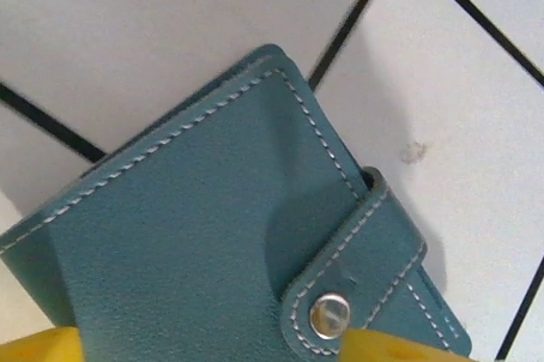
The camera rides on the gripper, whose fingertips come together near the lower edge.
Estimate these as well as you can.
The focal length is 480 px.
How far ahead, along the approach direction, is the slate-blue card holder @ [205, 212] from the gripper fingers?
20 millimetres
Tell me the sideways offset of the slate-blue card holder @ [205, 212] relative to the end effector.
left: 1 millimetre
